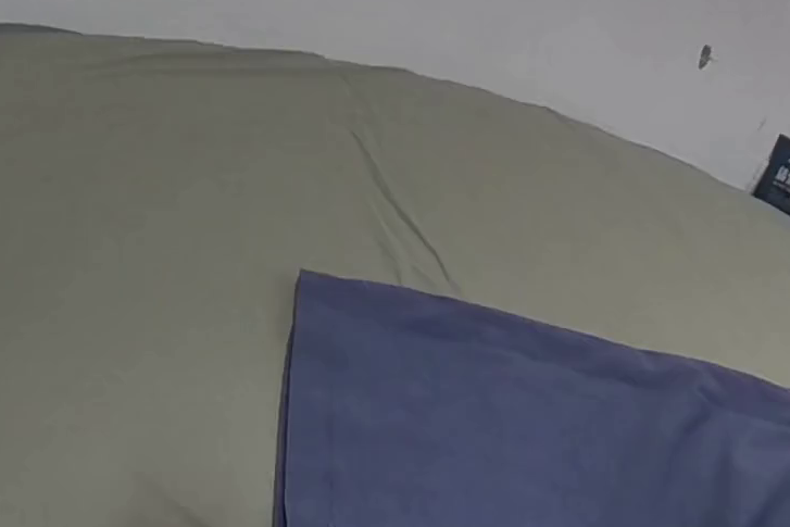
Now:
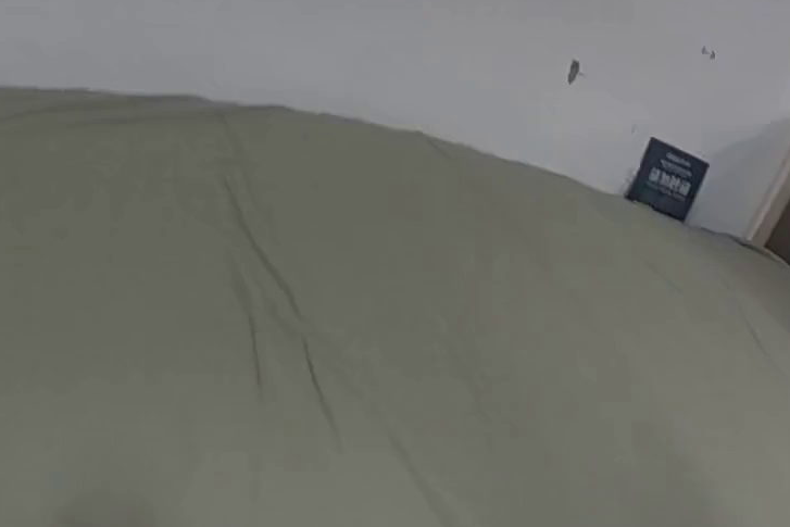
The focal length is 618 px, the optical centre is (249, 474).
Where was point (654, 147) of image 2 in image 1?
[783, 144]
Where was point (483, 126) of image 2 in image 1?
[610, 107]
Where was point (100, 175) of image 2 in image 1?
[215, 129]
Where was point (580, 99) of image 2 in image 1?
[709, 87]
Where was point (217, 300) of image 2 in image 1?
[362, 280]
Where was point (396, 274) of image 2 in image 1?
[553, 264]
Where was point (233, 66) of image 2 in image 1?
[348, 26]
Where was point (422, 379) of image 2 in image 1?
[596, 394]
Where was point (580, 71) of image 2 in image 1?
[711, 56]
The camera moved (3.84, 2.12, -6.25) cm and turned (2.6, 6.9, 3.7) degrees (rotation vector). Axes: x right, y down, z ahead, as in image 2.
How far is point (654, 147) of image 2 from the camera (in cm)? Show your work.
Same point in image 1: (783, 144)
Lens distortion: too large to triangulate
Depth by eye: about 94.9 cm
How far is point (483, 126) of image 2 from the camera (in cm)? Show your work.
Same point in image 1: (610, 107)
Lens distortion: too large to triangulate
Depth by eye: about 95.0 cm
